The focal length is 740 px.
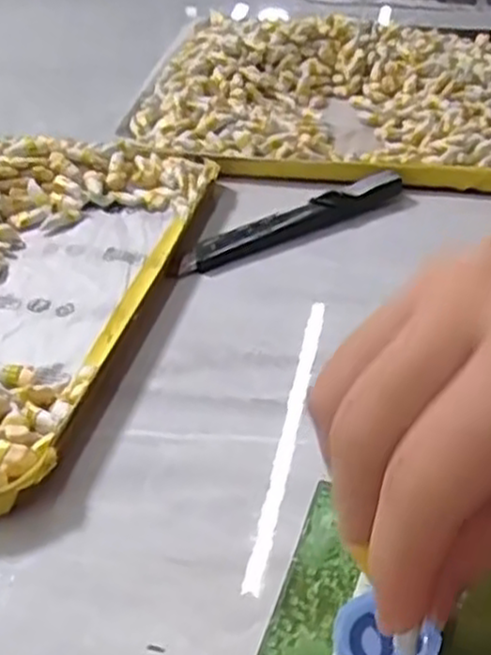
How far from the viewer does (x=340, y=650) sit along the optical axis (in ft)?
0.61

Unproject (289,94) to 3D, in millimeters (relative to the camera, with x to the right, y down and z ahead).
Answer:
(29, -146, 487)

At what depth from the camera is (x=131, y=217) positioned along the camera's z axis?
1.237 ft

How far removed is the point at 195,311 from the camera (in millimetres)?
320

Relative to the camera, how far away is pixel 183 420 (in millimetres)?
270

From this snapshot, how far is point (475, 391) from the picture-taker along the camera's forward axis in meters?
0.14

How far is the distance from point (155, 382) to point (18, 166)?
0.16 meters

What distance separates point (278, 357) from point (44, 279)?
11.5 cm

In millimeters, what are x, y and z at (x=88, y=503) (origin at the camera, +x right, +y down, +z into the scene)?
(-51, 57, 240)

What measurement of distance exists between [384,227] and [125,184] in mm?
132

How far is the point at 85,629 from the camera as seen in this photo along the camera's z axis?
0.667 ft

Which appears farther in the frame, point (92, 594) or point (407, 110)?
point (407, 110)

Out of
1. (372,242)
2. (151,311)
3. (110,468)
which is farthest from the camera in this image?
(372,242)

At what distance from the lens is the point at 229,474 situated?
0.25 metres

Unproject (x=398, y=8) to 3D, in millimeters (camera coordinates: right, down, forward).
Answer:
(133, -271, 662)

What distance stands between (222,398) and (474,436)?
0.15m

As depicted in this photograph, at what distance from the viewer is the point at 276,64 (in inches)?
19.44

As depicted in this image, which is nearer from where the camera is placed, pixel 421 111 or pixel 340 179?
pixel 340 179

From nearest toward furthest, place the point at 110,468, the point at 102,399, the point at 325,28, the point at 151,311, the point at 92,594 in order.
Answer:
the point at 92,594, the point at 110,468, the point at 102,399, the point at 151,311, the point at 325,28

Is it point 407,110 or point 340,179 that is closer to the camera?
point 340,179

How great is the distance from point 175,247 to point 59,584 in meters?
0.18

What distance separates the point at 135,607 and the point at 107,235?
0.20 meters

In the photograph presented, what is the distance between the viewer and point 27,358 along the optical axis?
0.975 feet
